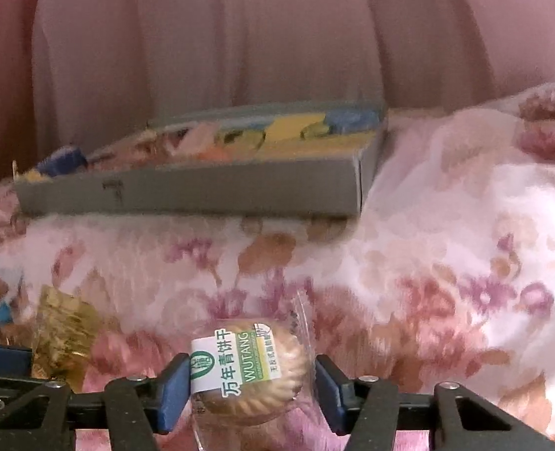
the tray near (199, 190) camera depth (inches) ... 10
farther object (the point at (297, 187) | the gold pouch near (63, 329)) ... point at (297, 187)
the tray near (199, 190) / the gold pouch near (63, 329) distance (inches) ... 5
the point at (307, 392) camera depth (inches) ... 5
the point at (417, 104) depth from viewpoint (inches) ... 21
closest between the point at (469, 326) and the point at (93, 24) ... point at (469, 326)
